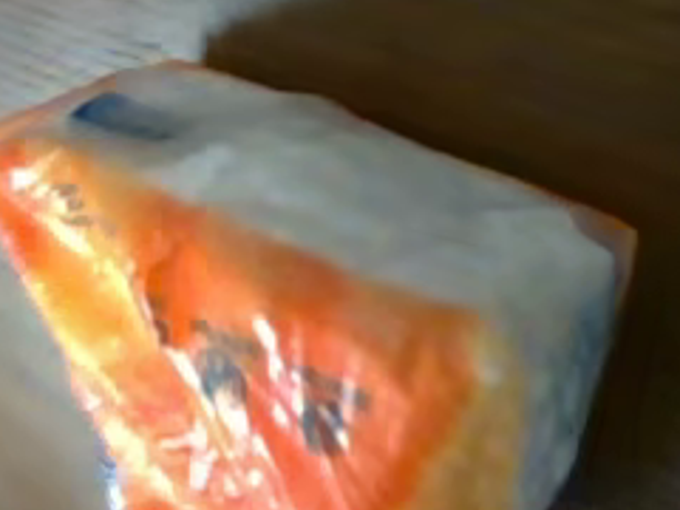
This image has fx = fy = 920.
Of the two, the orange pack at (304, 429) and the surface at (80, 434), the one nearest the camera is the orange pack at (304, 429).
Of the two, the surface at (602, 378) and the surface at (103, 69), the one nearest the camera is the surface at (602, 378).
The orange pack at (304, 429) and the surface at (80, 434) sit about 91 mm from each other.
The camera sees the surface at (145, 199) at a depth of 71 mm.
Measured from the camera, the surface at (77, 270) is 78 mm away.
